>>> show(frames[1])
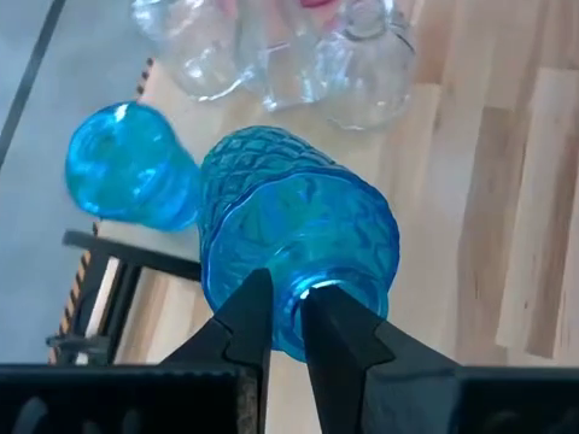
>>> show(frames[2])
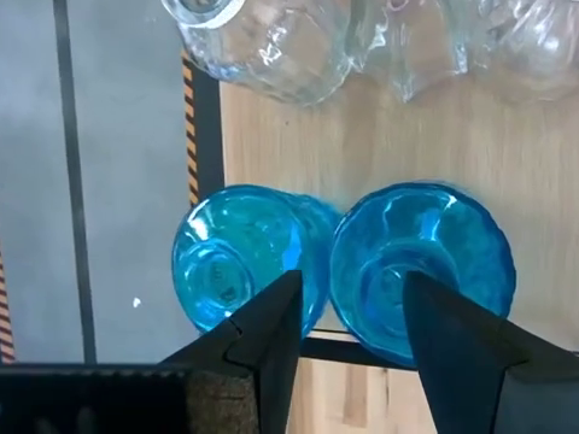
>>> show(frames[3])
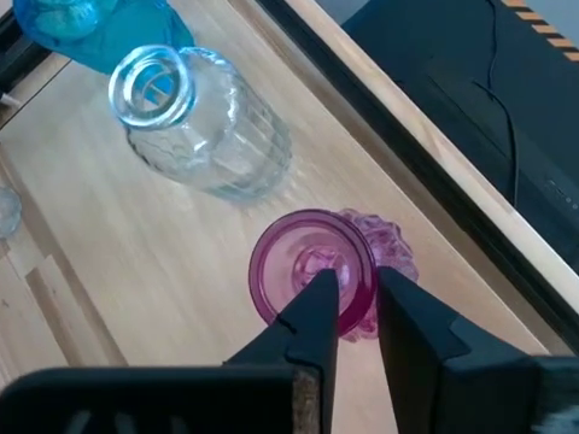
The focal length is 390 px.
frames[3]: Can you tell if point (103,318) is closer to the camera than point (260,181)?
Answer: No.
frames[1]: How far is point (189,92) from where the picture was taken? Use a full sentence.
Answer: The estimated depth of point (189,92) from the camera is 29.3 cm.
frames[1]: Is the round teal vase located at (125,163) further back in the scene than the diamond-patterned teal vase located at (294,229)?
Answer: Yes.
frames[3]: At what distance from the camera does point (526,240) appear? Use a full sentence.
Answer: The depth at point (526,240) is 31.6 cm.
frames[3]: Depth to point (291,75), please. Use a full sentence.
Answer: The distance from the camera to point (291,75) comes out to 24.5 cm.
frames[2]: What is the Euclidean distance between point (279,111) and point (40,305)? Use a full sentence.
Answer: The distance separating point (279,111) and point (40,305) is roughly 200.7 cm.
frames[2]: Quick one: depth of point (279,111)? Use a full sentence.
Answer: In camera coordinates, point (279,111) has a depth of 22.6 cm.
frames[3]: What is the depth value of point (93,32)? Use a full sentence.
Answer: The camera is separated from point (93,32) by 20.6 cm.
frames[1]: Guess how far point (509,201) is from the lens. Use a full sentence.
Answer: Along the camera's viewing axis, point (509,201) is 39.0 cm out.
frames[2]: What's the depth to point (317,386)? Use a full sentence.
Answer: Along the camera's viewing axis, point (317,386) is 39.7 cm out.
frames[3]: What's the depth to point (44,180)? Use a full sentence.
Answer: Point (44,180) appears at a camera distance of 29.2 cm.
